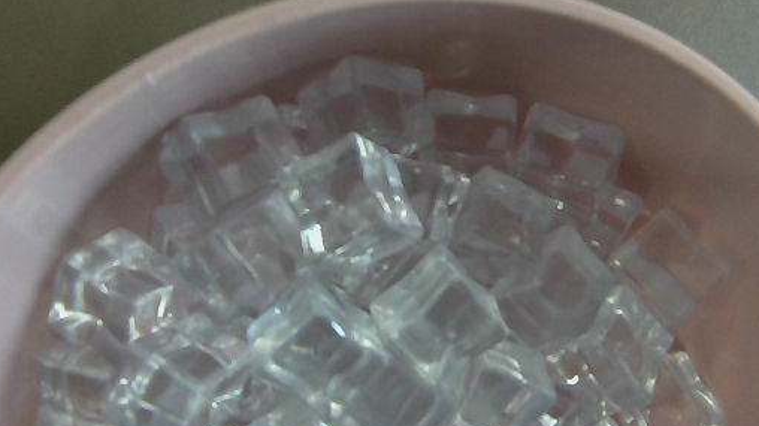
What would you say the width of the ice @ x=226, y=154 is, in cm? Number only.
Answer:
2.0
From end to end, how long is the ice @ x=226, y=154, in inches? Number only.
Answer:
1.1
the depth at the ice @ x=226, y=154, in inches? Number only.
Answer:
6.2
